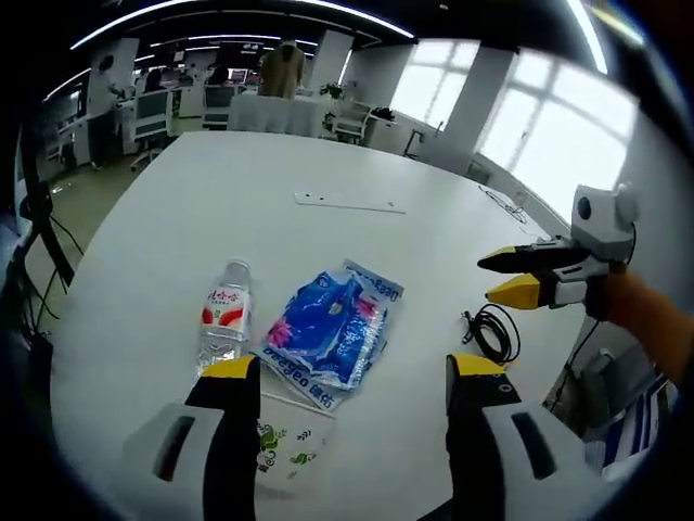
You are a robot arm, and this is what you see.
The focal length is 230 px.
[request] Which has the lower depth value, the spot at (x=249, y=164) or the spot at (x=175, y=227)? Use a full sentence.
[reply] Of the spot at (x=249, y=164) and the spot at (x=175, y=227), the lower depth value goes to the spot at (x=175, y=227).
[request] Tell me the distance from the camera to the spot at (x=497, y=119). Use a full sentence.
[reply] By my estimate, the spot at (x=497, y=119) is 2019 mm from the camera.
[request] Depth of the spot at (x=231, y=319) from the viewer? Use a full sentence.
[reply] Along the camera's viewing axis, the spot at (x=231, y=319) is 188 mm out.
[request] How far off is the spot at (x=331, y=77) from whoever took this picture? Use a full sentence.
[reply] The camera is separated from the spot at (x=331, y=77) by 4342 mm.
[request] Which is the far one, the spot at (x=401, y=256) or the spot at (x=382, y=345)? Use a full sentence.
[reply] Of the spot at (x=401, y=256) and the spot at (x=382, y=345), the more distant from the viewpoint is the spot at (x=401, y=256).
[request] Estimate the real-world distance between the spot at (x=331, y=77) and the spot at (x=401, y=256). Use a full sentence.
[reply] The distance from the spot at (x=331, y=77) to the spot at (x=401, y=256) is 5961 mm.
